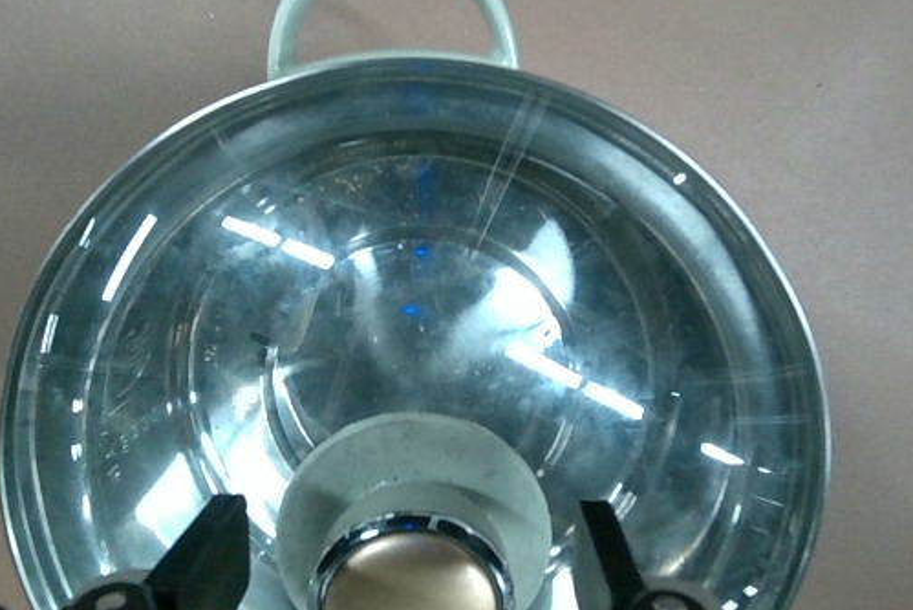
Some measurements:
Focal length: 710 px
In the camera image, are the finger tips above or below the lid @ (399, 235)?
In the camera image, the finger tips are below the lid @ (399, 235).
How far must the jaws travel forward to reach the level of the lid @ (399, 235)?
In the gripper's forward direction, the gap from the tips to the lid @ (399, 235) measures 54 millimeters.
